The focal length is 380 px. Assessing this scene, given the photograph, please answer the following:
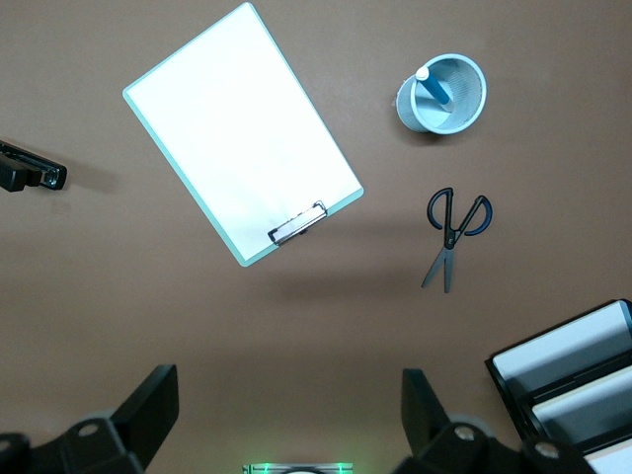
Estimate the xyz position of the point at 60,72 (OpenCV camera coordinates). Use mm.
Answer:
(-365, -236, 536)

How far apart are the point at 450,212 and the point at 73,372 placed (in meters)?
0.670

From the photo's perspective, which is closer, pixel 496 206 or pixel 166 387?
pixel 166 387

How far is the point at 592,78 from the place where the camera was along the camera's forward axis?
53.2 centimetres

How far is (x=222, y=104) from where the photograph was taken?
54.2 cm

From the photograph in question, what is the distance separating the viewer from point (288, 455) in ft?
2.195

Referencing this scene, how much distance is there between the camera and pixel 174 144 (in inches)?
21.86

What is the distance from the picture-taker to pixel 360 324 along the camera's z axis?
2.019 ft

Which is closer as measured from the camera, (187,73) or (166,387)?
(166,387)

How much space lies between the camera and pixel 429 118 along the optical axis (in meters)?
0.540

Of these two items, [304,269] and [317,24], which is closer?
[317,24]

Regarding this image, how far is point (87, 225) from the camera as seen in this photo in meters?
0.584

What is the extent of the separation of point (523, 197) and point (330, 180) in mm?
292

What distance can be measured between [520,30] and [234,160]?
43.8 centimetres

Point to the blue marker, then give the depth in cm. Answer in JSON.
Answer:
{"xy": [433, 87], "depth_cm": 46.0}

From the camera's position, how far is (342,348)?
2.049ft

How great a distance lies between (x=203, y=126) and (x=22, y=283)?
0.390 meters

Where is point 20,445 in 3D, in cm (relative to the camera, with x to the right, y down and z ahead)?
(-7.9, 5.5, 10.0)
